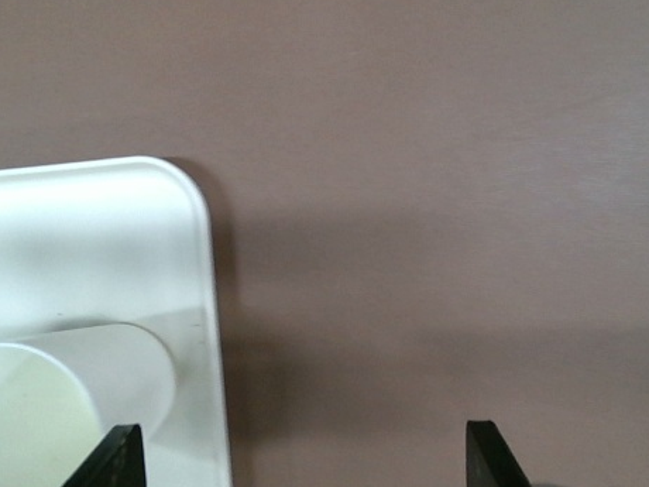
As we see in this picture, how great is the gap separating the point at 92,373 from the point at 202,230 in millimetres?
84

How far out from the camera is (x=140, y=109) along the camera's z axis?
277mm

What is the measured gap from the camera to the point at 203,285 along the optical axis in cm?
27.2

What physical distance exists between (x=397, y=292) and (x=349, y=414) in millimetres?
64

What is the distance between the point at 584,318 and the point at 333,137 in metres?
0.143

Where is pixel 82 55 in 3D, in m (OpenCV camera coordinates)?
(-0.124, -0.097, 0.281)

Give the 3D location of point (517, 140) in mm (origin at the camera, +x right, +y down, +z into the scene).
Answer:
(88, -47, 246)

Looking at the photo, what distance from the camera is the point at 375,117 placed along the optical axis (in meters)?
0.257

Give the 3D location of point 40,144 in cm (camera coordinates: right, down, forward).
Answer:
(-14.9, -5.2, 28.8)

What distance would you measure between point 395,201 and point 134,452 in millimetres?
159

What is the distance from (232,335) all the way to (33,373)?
0.096 m

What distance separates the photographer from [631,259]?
0.241m

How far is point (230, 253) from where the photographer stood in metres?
0.274

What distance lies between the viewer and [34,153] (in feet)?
0.949

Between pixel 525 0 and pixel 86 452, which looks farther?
pixel 86 452

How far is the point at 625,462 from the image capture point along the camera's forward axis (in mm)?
246

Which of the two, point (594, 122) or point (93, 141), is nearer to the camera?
point (594, 122)

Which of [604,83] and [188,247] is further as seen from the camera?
[188,247]

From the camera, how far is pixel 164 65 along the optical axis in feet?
0.898

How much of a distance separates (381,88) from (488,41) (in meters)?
0.053

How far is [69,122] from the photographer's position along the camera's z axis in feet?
0.933
